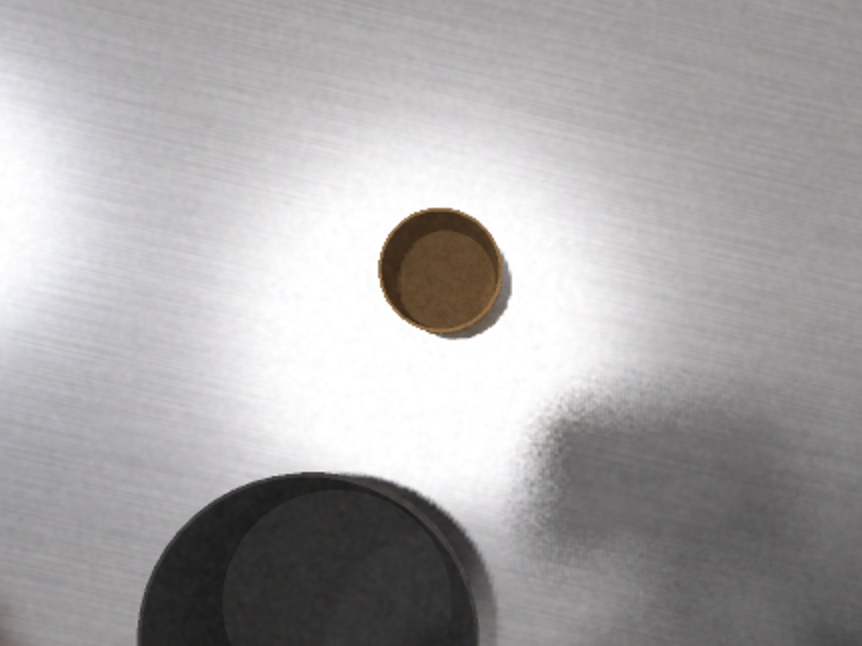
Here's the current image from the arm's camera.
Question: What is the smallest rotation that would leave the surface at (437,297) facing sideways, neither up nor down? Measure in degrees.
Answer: 90°

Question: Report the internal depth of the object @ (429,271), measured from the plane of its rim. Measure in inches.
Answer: 2 inches

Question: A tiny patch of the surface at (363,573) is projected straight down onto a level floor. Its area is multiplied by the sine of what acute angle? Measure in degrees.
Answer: 90°

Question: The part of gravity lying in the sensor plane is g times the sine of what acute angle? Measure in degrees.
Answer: 4°

